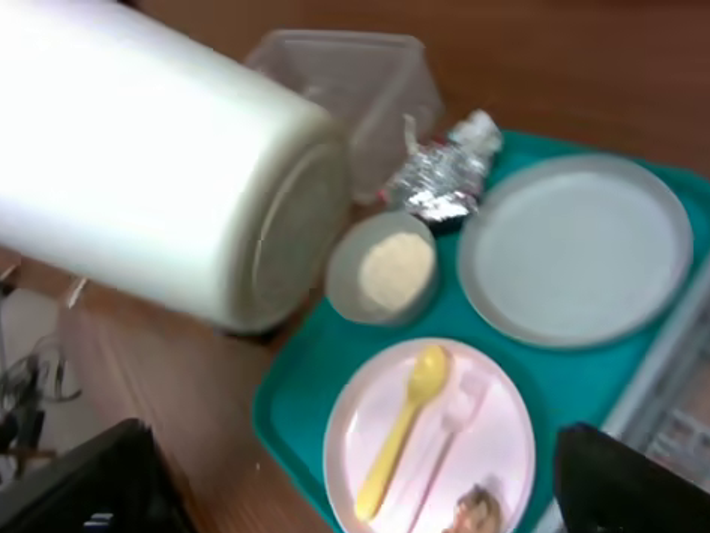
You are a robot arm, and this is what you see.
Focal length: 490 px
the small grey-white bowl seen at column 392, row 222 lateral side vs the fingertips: right
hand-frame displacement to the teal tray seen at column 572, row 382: 17.1 centimetres to the right; 16.8 centimetres down; 23.8 centimetres forward
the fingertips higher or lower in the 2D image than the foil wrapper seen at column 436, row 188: lower
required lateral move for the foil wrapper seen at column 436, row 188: right
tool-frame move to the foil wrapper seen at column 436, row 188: 8.0 centimetres to the right; 5.9 centimetres down; 40.4 centimetres forward
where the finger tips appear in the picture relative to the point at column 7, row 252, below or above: below
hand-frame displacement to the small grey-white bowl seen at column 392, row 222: 3.8 centimetres to the right; 9.7 centimetres down; 41.0 centimetres forward
